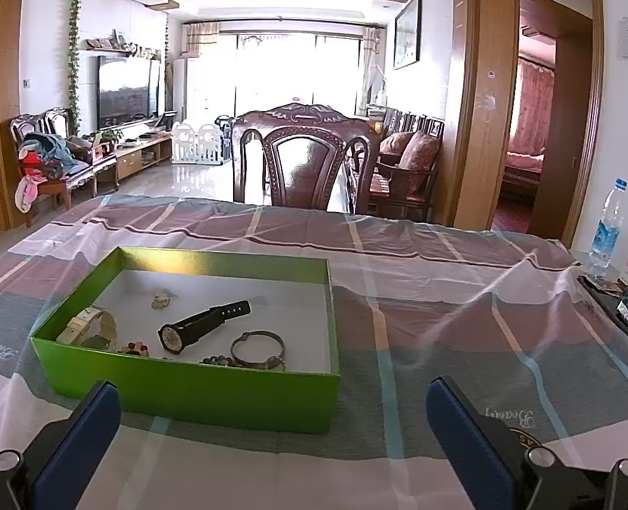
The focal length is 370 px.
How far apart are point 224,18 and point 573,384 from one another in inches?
252.91

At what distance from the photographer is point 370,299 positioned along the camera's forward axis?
1.700ft

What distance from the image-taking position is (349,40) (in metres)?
5.18

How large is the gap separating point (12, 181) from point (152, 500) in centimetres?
342.4

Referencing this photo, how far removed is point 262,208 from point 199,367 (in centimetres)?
61.4

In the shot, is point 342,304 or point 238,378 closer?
point 238,378

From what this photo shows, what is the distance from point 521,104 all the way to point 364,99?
2.66 metres

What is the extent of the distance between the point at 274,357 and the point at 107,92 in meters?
4.60

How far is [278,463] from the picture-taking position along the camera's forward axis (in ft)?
0.87

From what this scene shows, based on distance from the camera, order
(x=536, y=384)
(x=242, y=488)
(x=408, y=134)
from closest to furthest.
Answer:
(x=242, y=488) → (x=536, y=384) → (x=408, y=134)

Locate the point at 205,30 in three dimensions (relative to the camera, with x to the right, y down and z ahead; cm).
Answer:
(-167.0, -374.8, 507.9)

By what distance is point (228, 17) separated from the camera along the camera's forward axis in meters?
4.98

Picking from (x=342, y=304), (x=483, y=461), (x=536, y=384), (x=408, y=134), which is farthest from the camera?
(x=408, y=134)

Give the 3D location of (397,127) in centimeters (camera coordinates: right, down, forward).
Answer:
(93.8, -141.2, 385.0)

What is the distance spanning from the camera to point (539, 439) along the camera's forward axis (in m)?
0.29

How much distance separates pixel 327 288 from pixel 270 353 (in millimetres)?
97

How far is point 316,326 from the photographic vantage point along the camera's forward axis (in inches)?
16.85

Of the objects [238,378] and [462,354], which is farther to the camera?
[462,354]

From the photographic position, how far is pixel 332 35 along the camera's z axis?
5.16 metres

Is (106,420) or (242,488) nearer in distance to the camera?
(106,420)

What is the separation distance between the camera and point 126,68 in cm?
392.1

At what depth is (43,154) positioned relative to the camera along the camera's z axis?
2.35 metres

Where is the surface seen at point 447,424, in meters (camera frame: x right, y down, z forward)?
(0.041, 0.049, 0.096)
